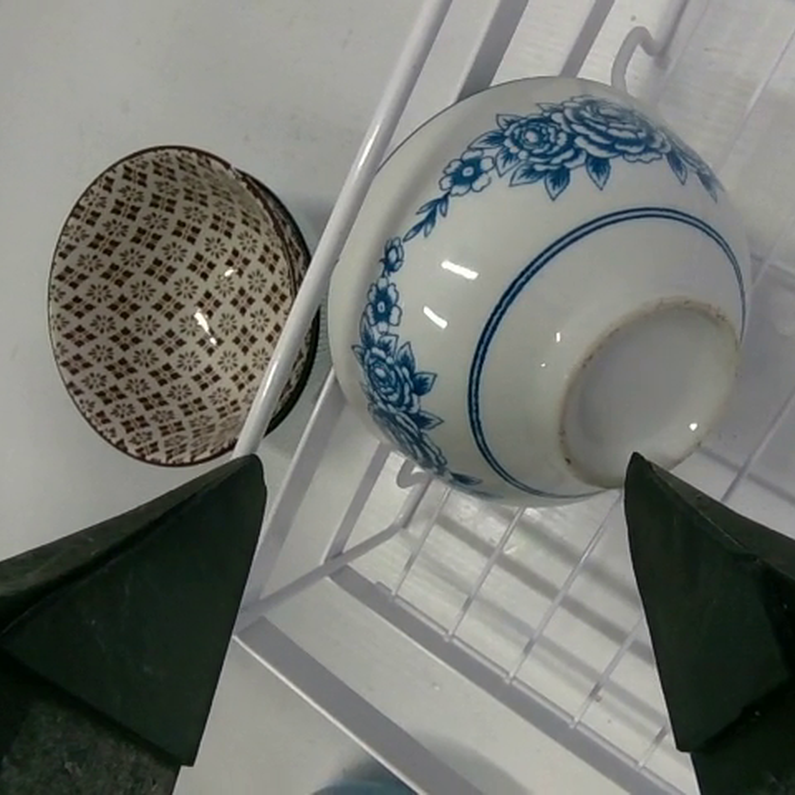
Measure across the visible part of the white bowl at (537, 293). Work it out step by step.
Actual span: about 10.0 cm
Edges: (462, 485), (636, 103)
Span in the image = sqrt((636 - 462)^2 + (485 - 103)^2) = 420 px
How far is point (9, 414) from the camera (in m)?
0.395
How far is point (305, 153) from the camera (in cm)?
29.8
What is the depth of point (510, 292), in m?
0.133
